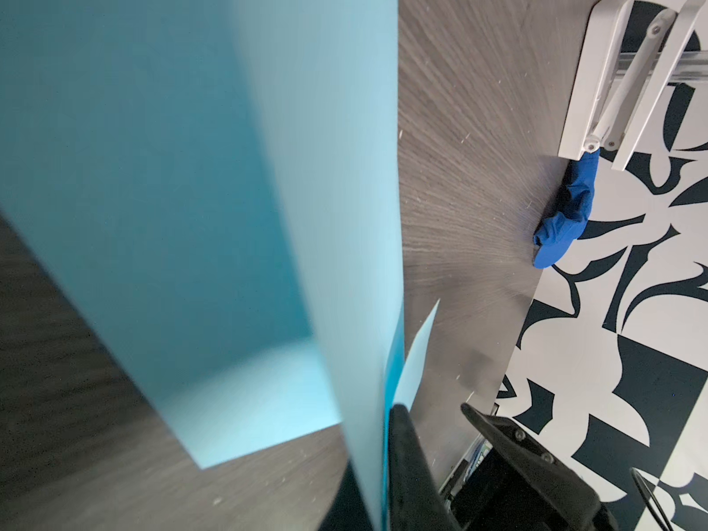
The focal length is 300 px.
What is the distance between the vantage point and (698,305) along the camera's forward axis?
46.9 centimetres

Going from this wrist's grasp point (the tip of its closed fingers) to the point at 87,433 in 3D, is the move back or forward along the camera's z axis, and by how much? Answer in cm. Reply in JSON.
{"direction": "back", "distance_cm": 2.4}

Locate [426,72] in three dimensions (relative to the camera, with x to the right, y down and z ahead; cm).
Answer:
(2.9, -7.0, 11.0)

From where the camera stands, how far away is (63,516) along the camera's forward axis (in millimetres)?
74

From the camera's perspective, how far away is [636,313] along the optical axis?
524mm

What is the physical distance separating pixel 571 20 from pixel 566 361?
1.991ft

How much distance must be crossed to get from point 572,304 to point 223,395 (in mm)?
712

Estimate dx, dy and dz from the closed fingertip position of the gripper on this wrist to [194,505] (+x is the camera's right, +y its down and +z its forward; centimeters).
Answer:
(-5.8, 2.3, 0.6)

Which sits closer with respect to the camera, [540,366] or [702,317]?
[702,317]

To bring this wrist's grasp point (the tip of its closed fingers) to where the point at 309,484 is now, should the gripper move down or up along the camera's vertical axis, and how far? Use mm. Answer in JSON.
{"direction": "down", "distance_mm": 51}

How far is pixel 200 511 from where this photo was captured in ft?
0.341

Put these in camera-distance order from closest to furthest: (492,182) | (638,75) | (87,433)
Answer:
(87,433) < (492,182) < (638,75)

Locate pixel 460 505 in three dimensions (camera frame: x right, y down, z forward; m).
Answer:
(0.073, 0.151, 0.199)

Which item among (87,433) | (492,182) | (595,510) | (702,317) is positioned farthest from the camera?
(702,317)

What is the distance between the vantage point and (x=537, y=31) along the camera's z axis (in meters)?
0.175

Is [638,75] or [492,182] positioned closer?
[492,182]

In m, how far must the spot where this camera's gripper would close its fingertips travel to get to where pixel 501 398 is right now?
0.731

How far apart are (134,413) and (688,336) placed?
0.769 metres

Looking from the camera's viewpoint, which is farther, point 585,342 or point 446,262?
point 585,342

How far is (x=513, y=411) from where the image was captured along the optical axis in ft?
2.192

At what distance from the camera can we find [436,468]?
37.6 cm

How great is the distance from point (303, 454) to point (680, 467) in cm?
74.6

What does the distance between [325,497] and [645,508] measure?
0.732m

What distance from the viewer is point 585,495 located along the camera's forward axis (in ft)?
0.482

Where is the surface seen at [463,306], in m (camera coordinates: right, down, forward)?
(0.095, 0.033, 0.247)

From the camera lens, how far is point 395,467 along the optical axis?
0.070m

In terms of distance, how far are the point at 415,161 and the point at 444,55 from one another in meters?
0.040
